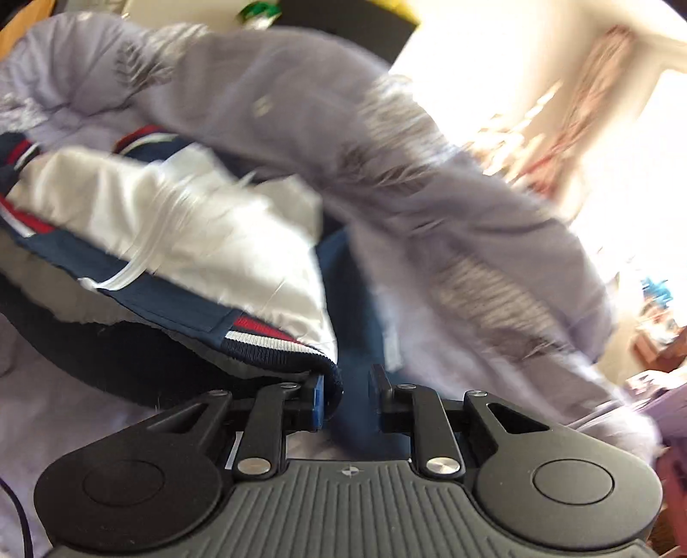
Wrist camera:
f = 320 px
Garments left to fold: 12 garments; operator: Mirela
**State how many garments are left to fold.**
12 garments

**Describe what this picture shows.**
A black two-fingered gripper is in front of a bed with a rumpled greyish-purple duvet and a white and navy jacket with red and white striped trim lying on it.

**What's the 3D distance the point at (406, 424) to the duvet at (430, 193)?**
510 millimetres

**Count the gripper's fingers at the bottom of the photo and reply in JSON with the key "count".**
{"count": 2}

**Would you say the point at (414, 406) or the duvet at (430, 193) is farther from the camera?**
the duvet at (430, 193)

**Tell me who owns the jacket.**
Can't tell from the photo

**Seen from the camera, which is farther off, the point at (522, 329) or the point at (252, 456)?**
the point at (522, 329)

